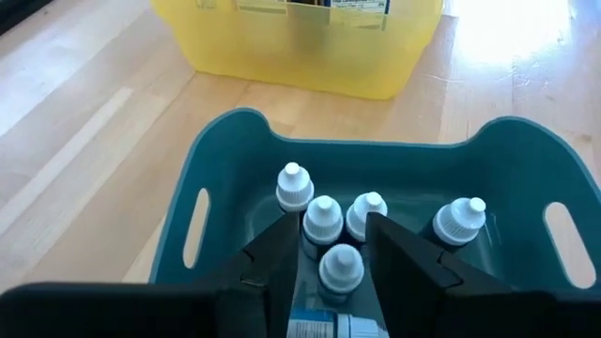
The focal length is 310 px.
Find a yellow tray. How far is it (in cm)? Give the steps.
Location: (314, 47)
Edge pixels: (182, 49), (422, 49)
Apparent span = 422 - 182 = 240 px
True span ≈ 16.6 cm
Distance from the camera = focal length × true span / apparent span = 310 × 16.6 / 240 = 21.4 cm
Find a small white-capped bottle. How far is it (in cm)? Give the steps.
Location: (295, 191)
Edge pixels: (277, 187), (314, 187)
Apparent span = 314 - 277 = 37 px
True span ≈ 1.6 cm
Distance from the camera = focal length × true span / apparent span = 310 × 1.6 / 37 = 13.4 cm
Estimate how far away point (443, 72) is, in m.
0.236
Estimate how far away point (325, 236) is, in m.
0.125
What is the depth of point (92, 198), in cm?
18.1
